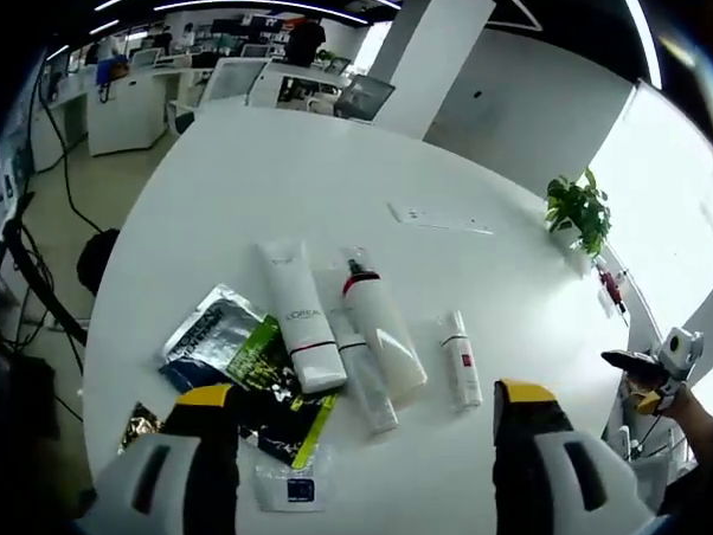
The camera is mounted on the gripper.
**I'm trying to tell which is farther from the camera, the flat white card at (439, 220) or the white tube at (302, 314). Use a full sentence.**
Of the flat white card at (439, 220) and the white tube at (302, 314), the one sitting further away is the flat white card.

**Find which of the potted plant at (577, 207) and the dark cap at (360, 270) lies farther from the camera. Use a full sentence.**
Out of the potted plant at (577, 207) and the dark cap at (360, 270), the one further from the camera is the potted plant.

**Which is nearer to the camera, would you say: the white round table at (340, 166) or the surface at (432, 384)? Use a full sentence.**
Depth-wise, of the white round table at (340, 166) and the surface at (432, 384), the nearer is the surface at (432, 384).

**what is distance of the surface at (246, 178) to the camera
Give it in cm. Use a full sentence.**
In camera coordinates, the surface at (246, 178) has a depth of 38.3 cm.

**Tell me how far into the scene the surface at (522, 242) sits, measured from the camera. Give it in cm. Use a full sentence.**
The depth of the surface at (522, 242) is 62.2 cm.

